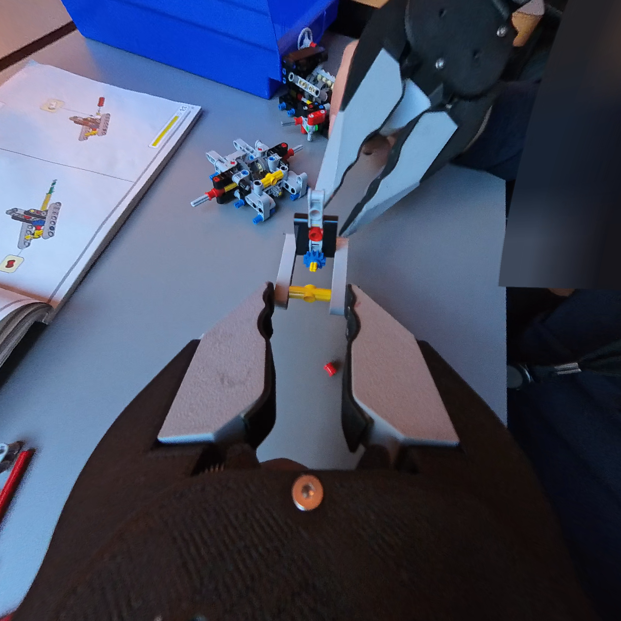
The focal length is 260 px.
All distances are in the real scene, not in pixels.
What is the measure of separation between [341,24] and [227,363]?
0.600m

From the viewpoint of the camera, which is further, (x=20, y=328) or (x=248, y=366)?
(x=20, y=328)

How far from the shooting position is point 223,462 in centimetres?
6.7

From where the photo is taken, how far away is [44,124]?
258 mm

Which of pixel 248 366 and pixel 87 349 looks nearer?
pixel 248 366

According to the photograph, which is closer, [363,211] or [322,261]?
[322,261]

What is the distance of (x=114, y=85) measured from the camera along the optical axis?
0.993ft

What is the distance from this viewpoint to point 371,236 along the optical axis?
24.8 centimetres

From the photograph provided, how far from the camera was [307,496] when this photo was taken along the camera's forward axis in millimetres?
53

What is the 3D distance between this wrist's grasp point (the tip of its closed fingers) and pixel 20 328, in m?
0.188

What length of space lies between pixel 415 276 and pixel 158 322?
21.4cm

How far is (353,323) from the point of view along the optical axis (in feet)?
0.340

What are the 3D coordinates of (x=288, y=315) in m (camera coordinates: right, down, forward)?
(-0.017, 0.004, 0.206)

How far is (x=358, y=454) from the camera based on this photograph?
0.555 ft

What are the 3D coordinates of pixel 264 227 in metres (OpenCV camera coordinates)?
(-0.042, -0.076, 0.239)

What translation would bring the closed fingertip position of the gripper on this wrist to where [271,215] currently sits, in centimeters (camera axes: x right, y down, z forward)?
(-3.6, -7.5, 9.4)

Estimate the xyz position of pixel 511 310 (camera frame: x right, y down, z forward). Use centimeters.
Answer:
(26.3, 0.0, 34.1)

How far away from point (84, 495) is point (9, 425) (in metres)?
0.174

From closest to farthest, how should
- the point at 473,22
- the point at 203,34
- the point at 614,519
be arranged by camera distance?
the point at 473,22 → the point at 614,519 → the point at 203,34

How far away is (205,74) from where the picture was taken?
0.322 meters

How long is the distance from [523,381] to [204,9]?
0.474 metres

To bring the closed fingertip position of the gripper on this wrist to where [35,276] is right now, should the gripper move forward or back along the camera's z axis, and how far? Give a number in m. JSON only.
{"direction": "forward", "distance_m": 0.040}

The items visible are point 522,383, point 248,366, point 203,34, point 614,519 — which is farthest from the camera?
point 203,34

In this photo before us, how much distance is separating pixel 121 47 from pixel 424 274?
18.38 inches

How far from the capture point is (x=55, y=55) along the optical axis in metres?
0.315

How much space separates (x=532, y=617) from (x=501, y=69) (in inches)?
9.71

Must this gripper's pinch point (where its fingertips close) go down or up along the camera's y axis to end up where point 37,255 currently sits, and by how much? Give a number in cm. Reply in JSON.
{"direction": "up", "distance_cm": 2.8}
